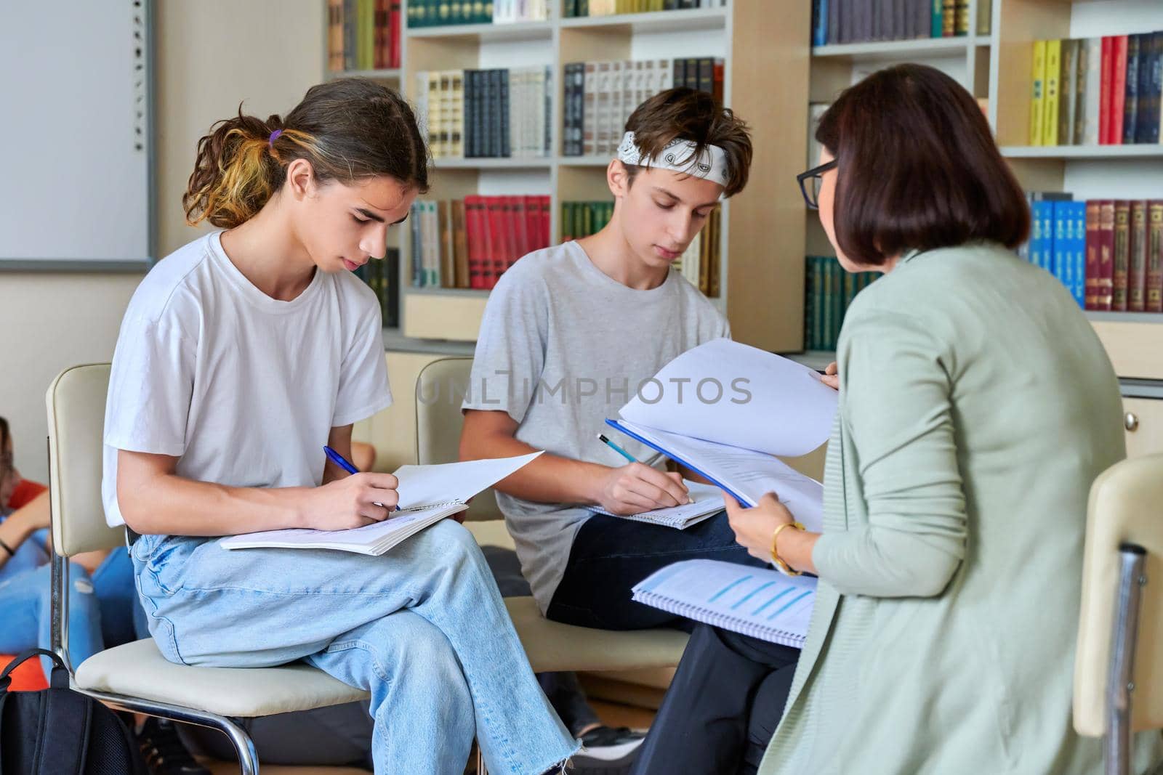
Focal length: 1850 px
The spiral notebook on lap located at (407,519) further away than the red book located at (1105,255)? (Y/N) N.
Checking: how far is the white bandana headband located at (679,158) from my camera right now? I'd estimate 8.7 ft.
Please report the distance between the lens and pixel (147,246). Looks like 12.1 ft.
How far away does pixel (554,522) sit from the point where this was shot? Close to 8.3 ft.
